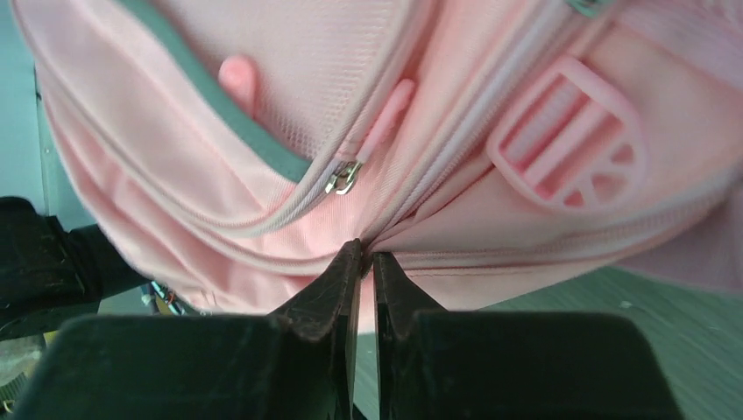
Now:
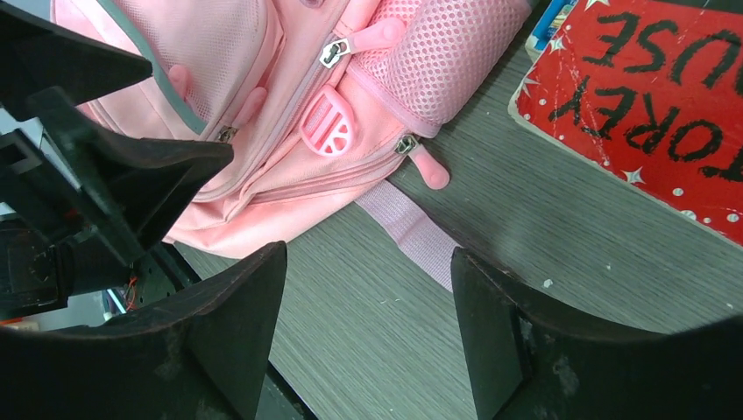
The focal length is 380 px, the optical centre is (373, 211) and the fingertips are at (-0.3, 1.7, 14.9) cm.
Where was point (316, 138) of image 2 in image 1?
[541, 173]
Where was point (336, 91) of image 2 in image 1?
[586, 67]
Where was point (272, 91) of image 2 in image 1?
[426, 83]
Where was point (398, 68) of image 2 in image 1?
out of view
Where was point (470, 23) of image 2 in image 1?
out of view
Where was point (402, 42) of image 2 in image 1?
out of view
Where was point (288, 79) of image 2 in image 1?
[469, 52]
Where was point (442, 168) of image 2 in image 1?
out of view
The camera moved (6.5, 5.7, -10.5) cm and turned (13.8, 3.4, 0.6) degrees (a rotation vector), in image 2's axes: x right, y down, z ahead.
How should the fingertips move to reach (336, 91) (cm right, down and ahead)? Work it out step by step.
In image 1: (586, 67)
Lens distortion: small
Without the rotation = (586, 67) rotated by (-13.8, -3.4, -0.6) degrees = (545, 165)
Disparity in x = 545 - 336 = 209 px
Pixels from centre = 545 - 373 = 172 px
Depth = (focal length × move right - pixels from centre × move ahead) / disparity = (380 × 6.5 - 172 × (-10.5)) / 209 = (2470 - (-1806)) / 209 = 4276 / 209 = 20.5 cm
Right of the camera = (x - centre x) × depth / focal length = (336 - 373) × 20.5 / 380 = -2.0 cm
Down from the camera = (y - centre y) × depth / focal length = (91 - 211) × 20.5 / 380 = -6.5 cm
From the fingertips = (right, down, depth) - fingertips = (-2.0, -6.5, 20.5) - (-0.3, 1.7, 14.9) = (-1.7, -8.2, 5.6) cm
If I closed now, would that point be between the fingertips? no
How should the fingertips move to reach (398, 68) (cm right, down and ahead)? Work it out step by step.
In image 1: out of view, so can't triangulate
Estimated depth ≈ 18.8 cm
Right of the camera = (x - centre x) × depth / focal length = (398 - 373) × 18.8 / 380 = 1.2 cm
Down from the camera = (y - centre y) × depth / focal length = (68 - 211) × 18.8 / 380 = -7.1 cm
From the fingertips = (right, down, depth) - fingertips = (1.2, -7.1, 18.8) - (-0.3, 1.7, 14.9) = (1.5, -8.8, 3.9) cm
If I closed now, would that point be between the fingertips? no
